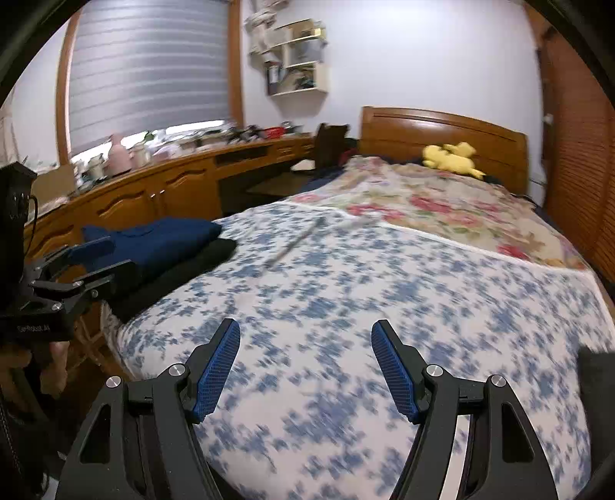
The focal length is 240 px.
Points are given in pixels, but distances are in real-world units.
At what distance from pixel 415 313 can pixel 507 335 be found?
14.0 centimetres

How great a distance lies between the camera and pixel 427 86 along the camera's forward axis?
123.0 cm

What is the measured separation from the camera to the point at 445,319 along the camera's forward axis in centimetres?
26.8

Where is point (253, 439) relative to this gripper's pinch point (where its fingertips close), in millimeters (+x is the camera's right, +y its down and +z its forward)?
(-43, 102, 24)

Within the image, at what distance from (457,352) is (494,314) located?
0.112 meters

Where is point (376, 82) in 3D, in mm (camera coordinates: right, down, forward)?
(540, -1405, 1407)

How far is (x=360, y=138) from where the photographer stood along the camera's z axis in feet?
5.270

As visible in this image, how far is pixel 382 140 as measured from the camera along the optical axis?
1.527 meters

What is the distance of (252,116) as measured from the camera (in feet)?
5.637

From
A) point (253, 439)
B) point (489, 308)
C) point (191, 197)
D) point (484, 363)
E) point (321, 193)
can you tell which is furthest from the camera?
point (191, 197)

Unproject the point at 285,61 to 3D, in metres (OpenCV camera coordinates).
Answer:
(-0.167, -1.695, 1.476)

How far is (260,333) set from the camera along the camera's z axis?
0.260 metres

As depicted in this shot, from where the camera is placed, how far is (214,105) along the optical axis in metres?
1.405

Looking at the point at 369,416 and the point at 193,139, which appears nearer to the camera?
the point at 369,416

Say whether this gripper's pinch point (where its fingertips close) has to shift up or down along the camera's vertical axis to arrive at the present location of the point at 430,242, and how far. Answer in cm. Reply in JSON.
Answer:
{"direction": "up", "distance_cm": 8.5}

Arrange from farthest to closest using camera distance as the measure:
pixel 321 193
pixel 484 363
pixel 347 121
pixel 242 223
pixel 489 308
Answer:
pixel 347 121 → pixel 321 193 → pixel 242 223 → pixel 489 308 → pixel 484 363

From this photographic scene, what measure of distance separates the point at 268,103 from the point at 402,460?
232.7 centimetres

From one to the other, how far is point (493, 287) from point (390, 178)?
0.844 meters

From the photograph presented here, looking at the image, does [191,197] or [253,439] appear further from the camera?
[191,197]

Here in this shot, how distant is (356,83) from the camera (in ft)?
4.866

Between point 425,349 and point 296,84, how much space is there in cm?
206.6

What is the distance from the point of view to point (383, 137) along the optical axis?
151.9 cm

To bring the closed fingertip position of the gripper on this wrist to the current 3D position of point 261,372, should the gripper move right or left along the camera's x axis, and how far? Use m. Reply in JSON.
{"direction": "left", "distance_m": 0.043}

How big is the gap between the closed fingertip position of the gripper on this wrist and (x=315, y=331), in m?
0.139

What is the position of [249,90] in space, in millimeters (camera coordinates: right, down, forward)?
(-464, -1442, 1575)

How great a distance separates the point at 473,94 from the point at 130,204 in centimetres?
218.8
